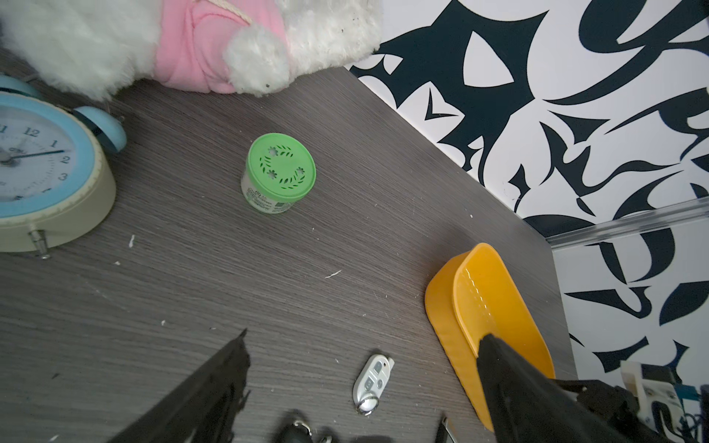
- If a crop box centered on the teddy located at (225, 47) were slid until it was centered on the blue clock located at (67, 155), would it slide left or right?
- left
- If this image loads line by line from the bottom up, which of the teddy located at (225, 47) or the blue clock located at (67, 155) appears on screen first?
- the blue clock
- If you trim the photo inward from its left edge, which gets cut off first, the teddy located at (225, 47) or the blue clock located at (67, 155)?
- the blue clock
